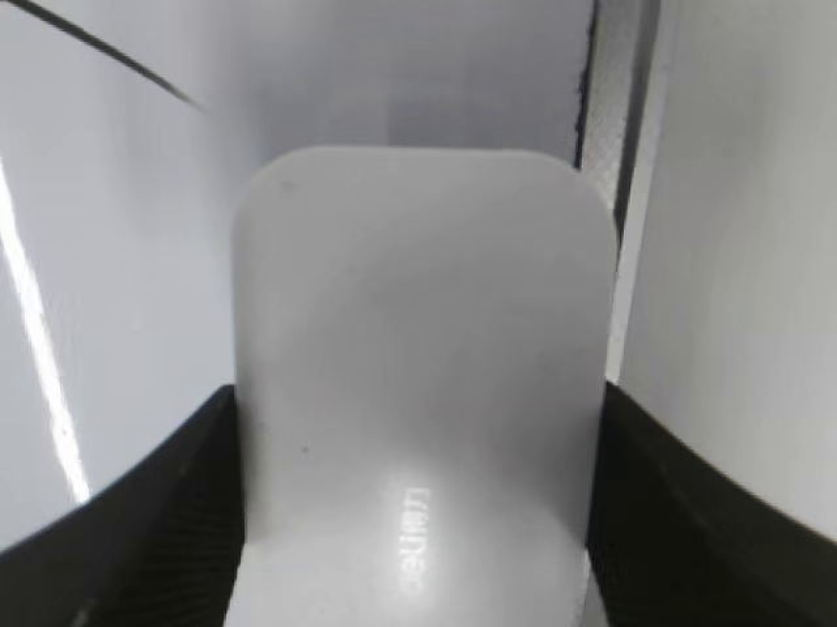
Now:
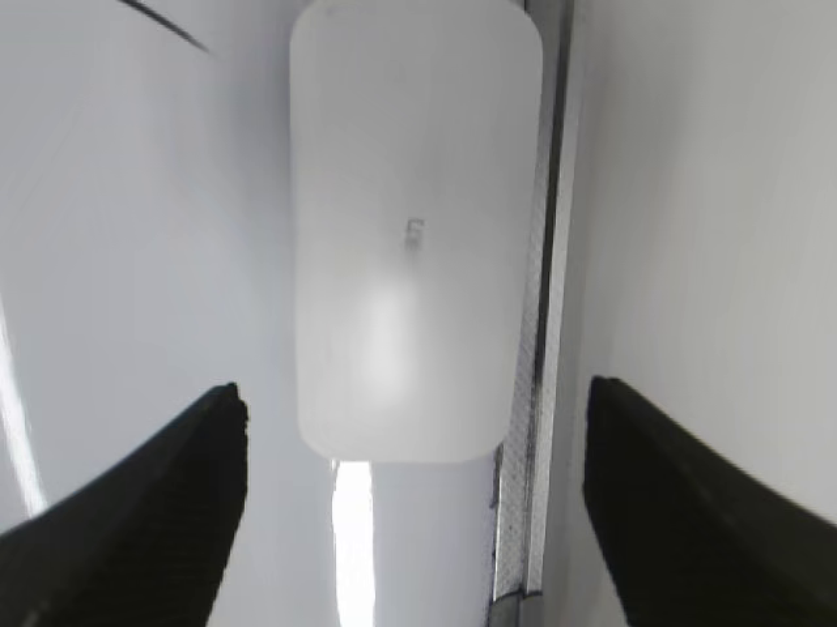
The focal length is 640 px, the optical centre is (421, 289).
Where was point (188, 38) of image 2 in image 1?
[172, 90]
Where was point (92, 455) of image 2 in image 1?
hidden
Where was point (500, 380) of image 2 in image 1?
hidden
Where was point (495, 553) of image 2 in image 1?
out of view
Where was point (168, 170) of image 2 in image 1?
[155, 237]
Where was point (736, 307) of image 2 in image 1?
[813, 388]
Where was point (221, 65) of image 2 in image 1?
[213, 120]
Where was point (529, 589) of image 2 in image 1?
out of view
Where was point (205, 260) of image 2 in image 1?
[202, 335]
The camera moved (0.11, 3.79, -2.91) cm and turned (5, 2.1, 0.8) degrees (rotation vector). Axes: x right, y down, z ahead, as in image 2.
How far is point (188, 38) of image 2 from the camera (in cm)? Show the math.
Same point in image 1: (172, 90)
Lens distortion: small
Corrected for the turn = (172, 90) rotated by (-5, -2.1, -0.8) degrees = (148, 151)
Shift in y = 151 - 38 = 113 px
Pixels from centre = 151 - 289 = -138 px
Depth = (focal length * move down - pixels from centre * move ahead) / shift = (640 * 3.79 - (-138) * (-2.91)) / 113 = (2425.6 - 401.58) / 113 = 2024.02 / 113 = 17.9 cm
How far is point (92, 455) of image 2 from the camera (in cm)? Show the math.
Same point in image 1: hidden, so can't triangulate
Estimated depth ≈ 22.2 cm
